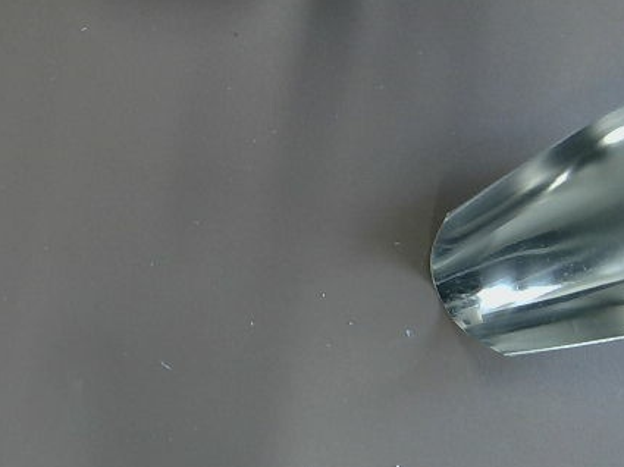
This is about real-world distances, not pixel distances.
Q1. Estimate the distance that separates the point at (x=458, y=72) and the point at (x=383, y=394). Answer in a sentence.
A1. It's about 16.2 centimeters.

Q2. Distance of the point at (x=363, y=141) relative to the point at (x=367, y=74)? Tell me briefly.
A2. Just about 3.4 centimeters.

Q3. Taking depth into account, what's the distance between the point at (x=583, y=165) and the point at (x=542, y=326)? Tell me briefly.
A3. Straight line: 7.6 centimeters.

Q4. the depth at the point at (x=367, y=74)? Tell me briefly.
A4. About 34.2 centimeters.

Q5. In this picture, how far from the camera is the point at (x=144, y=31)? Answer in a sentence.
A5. The depth is 34.1 centimeters.

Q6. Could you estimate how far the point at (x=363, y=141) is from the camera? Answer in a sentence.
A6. Its depth is about 33.9 centimeters.

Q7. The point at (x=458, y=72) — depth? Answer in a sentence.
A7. It's about 34.3 centimeters away.

